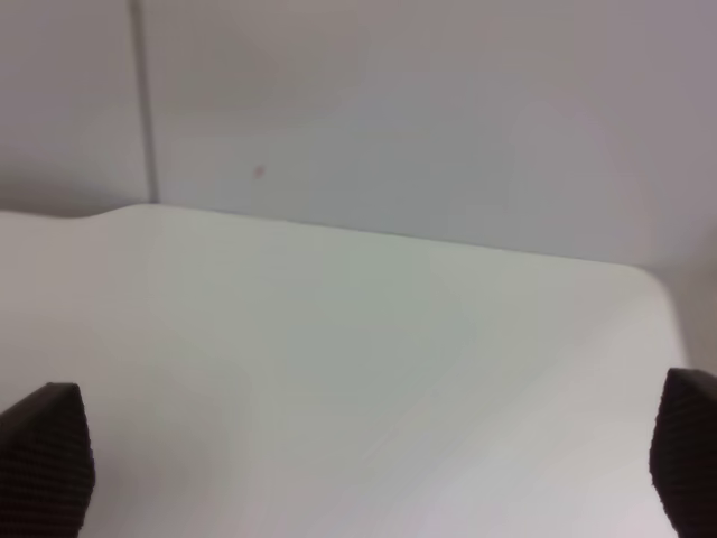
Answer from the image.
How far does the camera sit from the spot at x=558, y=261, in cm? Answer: 50 cm.
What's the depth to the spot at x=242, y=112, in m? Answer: 0.41 m.
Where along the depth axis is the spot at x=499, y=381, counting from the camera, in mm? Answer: 423 mm.
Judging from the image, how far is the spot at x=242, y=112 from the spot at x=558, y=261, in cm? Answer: 25 cm.
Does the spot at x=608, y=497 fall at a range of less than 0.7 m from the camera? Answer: Yes.
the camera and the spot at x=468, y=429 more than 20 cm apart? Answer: Yes.
